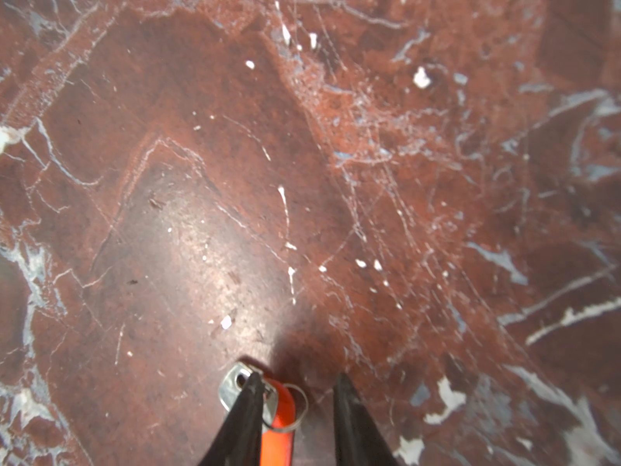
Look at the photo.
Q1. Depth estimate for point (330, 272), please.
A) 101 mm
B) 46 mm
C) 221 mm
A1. A

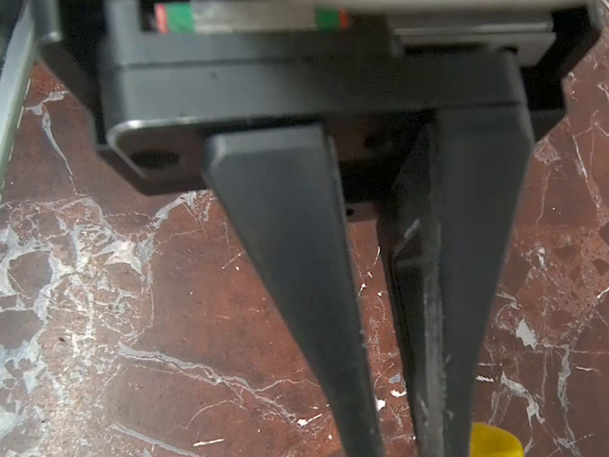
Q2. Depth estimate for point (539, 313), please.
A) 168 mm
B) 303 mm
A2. B

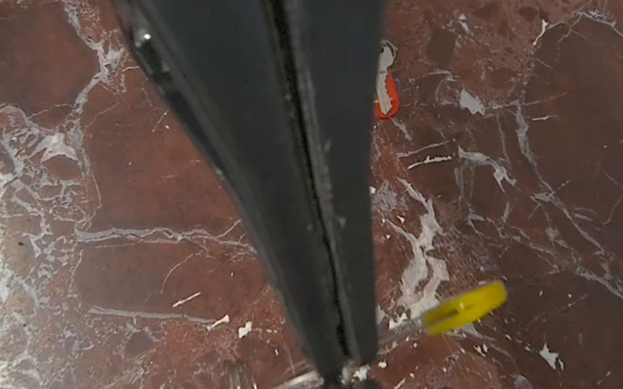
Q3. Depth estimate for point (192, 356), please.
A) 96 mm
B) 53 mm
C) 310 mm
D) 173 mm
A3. C

